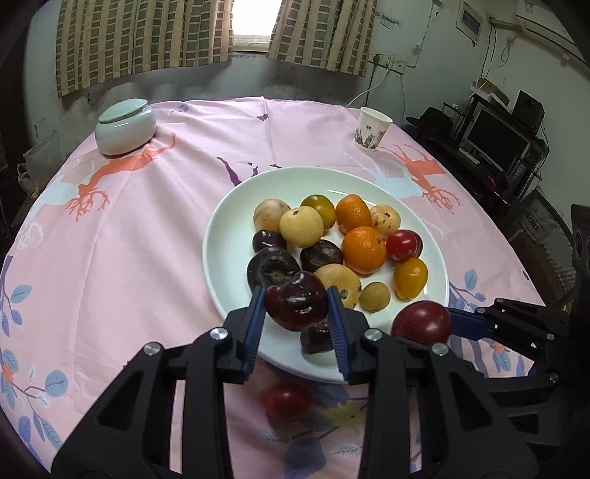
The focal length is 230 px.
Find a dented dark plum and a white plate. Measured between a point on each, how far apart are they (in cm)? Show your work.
Dented dark plum: pixel (295, 304), depth ≈ 10.7 cm
White plate: pixel (221, 236), depth ≈ 20.7 cm
Gap in the image plane ≈ 7.7 cm
Depth gap = 20.7 - 10.7 = 10.0 cm
Straight-line distance = √(gap in the image plane² + depth gap²) = √(7.7² + 10.0²) = 12.6 cm
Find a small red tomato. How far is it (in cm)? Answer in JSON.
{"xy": [286, 400], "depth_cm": 12.2}
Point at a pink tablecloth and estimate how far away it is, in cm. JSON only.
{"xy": [129, 240], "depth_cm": 20.7}
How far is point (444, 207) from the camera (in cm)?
34.8
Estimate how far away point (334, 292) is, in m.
0.11
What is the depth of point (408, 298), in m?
0.20
